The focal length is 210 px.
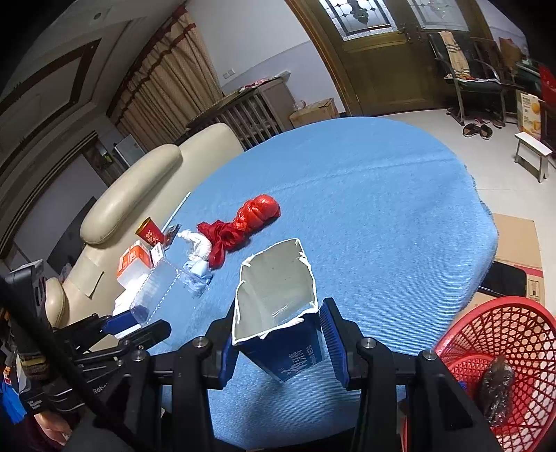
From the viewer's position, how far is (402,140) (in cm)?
35.4

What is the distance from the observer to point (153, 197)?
0.693 m

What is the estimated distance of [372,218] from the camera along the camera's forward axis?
0.864 feet

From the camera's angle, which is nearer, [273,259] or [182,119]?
[273,259]

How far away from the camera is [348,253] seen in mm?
247

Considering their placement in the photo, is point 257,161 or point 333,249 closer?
point 333,249

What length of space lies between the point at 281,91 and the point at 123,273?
2.416 metres

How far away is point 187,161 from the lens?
812mm

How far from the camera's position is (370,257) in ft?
0.746

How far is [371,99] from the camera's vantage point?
1.938 m

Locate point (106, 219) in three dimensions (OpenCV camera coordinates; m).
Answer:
(-0.575, -0.084, 0.524)

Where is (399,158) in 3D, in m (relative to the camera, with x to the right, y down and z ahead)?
(0.212, -0.156, 0.320)

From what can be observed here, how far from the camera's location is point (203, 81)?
2.222 metres

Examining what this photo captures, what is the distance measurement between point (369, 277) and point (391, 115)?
2579 millimetres

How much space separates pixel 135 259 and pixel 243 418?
430mm

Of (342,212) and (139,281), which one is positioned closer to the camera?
(342,212)

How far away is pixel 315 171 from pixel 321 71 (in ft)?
7.704
